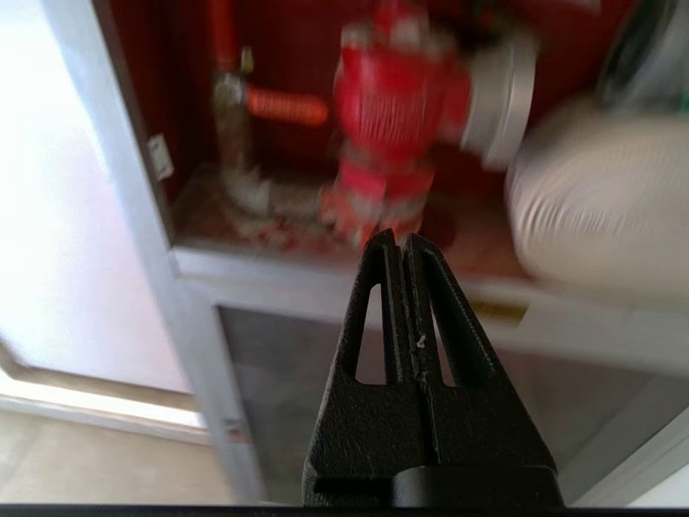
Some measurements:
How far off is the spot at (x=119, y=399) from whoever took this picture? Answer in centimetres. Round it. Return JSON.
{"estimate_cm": 121}
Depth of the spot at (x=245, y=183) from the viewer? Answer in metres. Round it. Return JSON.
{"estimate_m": 0.50}
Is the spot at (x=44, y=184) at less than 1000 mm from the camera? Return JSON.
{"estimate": true}
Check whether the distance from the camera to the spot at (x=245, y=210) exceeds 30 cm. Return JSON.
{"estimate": true}
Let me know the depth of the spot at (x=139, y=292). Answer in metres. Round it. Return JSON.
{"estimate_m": 0.92}
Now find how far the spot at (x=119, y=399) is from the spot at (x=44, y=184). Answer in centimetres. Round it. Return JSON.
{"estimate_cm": 67}
